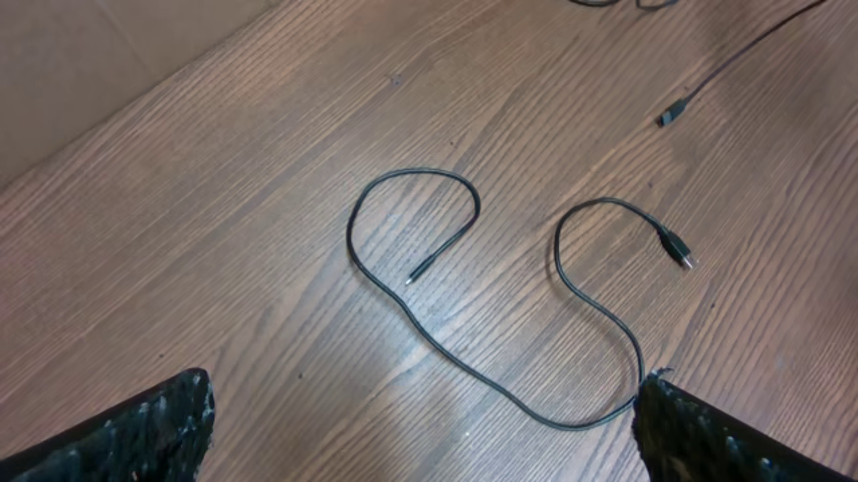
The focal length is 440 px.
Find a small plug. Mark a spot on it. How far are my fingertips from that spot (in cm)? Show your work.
Where the fingertips would meet: pixel (426, 395), depth ≈ 9.5 cm
Small plug: pixel (677, 249), depth ≈ 44.0 cm
Ahead = object depth − fingertip depth = 44.0 − 9.5 = 34.5 cm
Right of the fingertips ≈ 25.2 cm
Down from the fingertips ≈ -2.5 cm
Straight-line distance = √(ahead² + right² + down²) = √(34.5² + 25.2² + (-2.5)²) = 42.8 cm
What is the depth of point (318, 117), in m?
0.450
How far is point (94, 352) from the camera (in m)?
0.373
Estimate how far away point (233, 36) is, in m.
0.468
